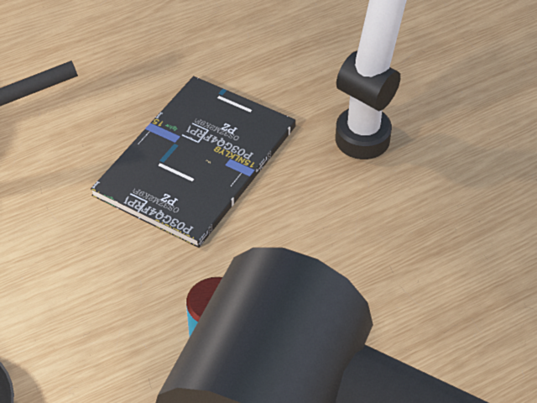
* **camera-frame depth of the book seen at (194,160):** 1.50 m
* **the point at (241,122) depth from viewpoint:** 1.55 m
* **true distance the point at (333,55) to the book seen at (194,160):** 0.30 m
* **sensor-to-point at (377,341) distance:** 1.34 m
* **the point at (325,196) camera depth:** 1.48 m
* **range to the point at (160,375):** 1.31 m
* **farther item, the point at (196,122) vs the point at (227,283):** The point at (196,122)
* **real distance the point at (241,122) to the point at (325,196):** 0.17 m
